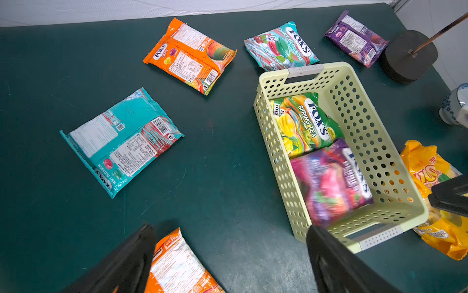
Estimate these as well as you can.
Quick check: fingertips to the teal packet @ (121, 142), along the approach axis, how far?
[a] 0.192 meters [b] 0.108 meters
[a]
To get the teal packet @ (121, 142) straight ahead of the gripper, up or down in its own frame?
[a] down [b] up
[a]
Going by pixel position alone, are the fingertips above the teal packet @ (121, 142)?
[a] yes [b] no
[b]
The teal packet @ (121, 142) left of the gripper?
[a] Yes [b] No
[a]
